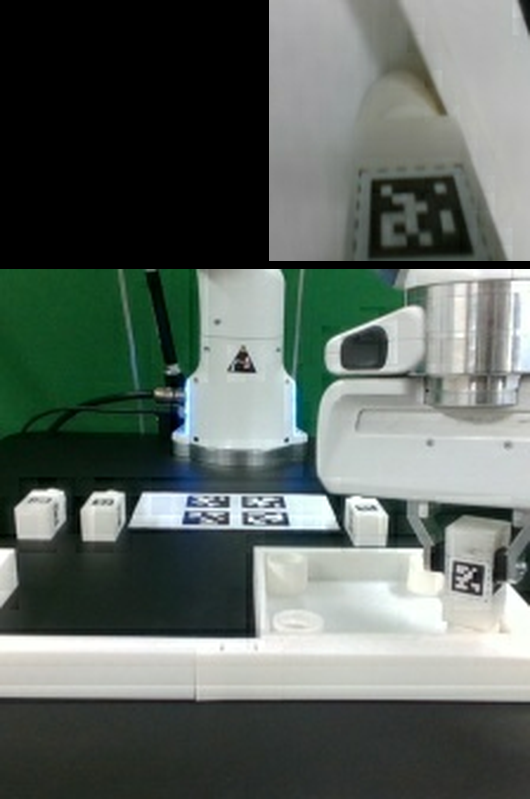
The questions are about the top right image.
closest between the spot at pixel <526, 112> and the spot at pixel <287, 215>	spot at pixel <526, 112>
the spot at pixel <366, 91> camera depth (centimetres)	13.0
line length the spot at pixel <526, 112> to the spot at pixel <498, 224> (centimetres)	2.3
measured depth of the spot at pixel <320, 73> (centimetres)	12.7
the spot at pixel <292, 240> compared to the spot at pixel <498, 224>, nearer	spot at pixel <498, 224>
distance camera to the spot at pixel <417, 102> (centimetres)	11.1
